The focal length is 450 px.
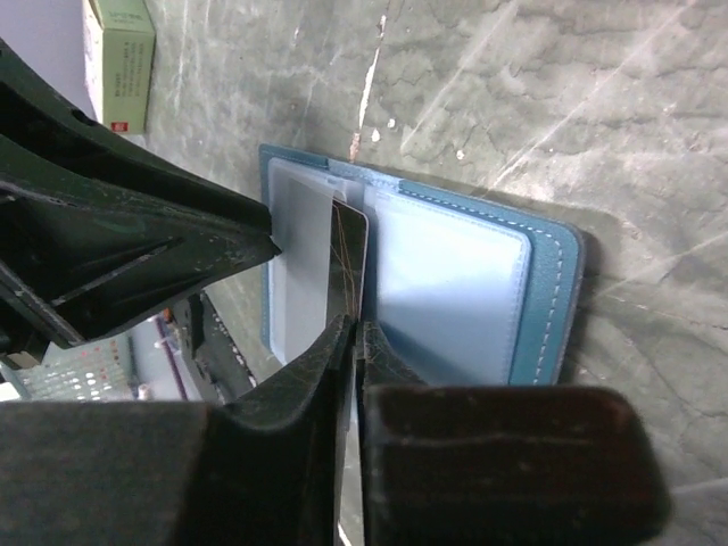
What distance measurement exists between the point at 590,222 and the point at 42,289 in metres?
0.18

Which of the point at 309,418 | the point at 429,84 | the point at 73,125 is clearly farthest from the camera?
the point at 73,125

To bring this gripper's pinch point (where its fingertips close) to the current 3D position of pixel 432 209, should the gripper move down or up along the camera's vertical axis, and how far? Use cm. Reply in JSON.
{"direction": "up", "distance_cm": 3.3}

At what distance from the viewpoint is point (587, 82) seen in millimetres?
88

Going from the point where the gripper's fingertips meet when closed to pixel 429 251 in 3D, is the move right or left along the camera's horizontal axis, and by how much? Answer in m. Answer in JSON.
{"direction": "right", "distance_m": 0.018}

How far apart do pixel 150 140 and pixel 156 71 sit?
0.07m

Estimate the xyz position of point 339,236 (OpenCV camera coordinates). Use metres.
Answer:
(-0.011, -0.011, 0.150)

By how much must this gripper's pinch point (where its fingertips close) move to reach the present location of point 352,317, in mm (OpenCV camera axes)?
(-4, 0, 4)

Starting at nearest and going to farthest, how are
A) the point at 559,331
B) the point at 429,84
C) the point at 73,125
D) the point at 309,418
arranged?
the point at 309,418
the point at 559,331
the point at 429,84
the point at 73,125

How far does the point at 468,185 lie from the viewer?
0.12 m

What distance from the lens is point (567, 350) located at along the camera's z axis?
104 millimetres

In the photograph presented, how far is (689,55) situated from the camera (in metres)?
0.07

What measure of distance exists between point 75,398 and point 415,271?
0.88 m

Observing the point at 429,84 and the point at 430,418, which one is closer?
the point at 430,418

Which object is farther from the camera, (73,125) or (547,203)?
(73,125)

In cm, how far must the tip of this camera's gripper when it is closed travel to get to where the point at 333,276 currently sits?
2.0

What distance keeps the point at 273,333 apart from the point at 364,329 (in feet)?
0.35

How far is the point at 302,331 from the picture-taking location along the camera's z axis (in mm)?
192

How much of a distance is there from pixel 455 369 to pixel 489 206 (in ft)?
0.15

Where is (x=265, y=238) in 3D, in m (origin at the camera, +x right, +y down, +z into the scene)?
(-0.045, -0.013, 0.187)

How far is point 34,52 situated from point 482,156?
0.61m

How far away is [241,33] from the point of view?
0.661 ft

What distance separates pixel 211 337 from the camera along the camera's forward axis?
349mm

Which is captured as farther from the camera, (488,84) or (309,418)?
(488,84)

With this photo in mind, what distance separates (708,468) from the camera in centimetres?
8.6

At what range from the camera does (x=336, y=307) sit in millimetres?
162

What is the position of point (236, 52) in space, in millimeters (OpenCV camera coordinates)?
(-65, -103, 210)
